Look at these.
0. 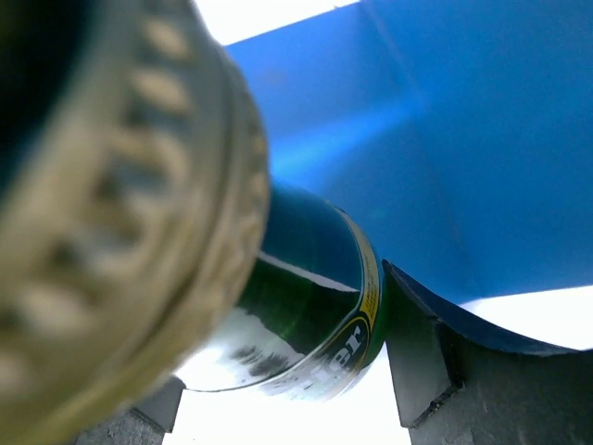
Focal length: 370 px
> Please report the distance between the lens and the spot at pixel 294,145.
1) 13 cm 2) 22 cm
2
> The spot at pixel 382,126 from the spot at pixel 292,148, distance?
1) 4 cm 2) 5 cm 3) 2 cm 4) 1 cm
2
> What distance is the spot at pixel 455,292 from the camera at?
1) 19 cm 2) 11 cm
1
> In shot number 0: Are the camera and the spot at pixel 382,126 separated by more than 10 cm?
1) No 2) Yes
2
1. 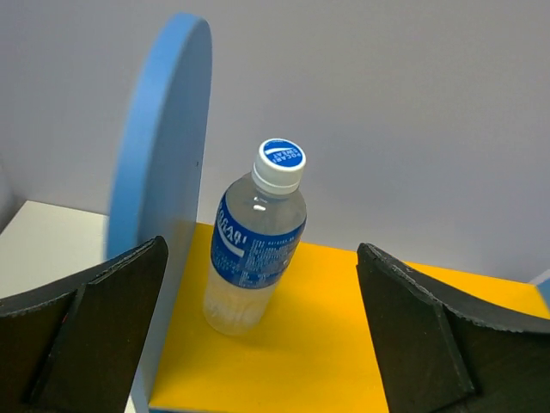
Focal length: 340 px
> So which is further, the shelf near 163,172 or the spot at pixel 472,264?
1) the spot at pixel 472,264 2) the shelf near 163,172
1
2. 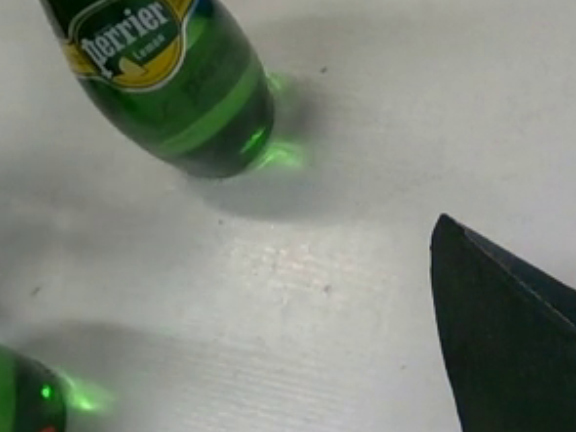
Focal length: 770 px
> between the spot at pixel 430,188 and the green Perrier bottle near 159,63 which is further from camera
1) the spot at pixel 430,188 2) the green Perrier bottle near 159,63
1
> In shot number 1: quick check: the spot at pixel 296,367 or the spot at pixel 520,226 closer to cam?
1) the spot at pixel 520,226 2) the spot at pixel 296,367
2
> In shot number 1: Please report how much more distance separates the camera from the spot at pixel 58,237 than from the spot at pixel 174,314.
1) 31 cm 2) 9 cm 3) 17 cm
1
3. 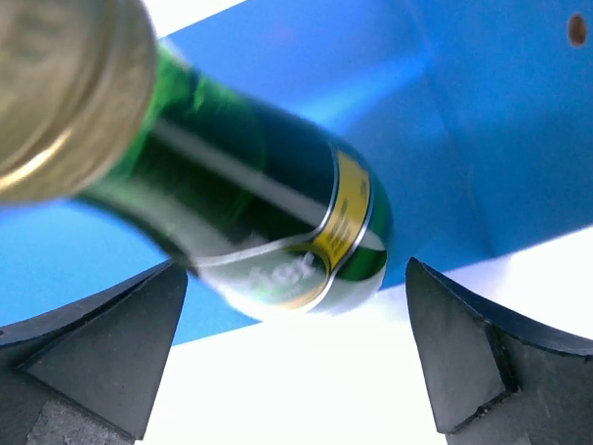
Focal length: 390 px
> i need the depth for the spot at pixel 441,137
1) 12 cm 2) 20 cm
2
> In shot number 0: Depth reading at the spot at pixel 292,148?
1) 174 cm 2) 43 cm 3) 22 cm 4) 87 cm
3
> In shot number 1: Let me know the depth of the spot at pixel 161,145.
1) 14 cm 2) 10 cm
1
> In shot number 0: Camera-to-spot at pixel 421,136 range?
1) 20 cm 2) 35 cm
1
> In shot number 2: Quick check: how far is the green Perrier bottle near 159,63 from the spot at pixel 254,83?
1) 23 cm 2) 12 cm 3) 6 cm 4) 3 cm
3
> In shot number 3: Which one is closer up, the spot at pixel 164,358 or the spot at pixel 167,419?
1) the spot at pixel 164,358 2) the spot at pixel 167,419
1
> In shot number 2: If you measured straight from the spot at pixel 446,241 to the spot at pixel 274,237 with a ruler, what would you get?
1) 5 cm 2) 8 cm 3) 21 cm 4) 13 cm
3
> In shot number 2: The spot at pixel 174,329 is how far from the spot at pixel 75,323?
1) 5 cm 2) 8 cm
1
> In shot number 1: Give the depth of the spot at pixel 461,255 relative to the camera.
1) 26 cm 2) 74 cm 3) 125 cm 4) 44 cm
2
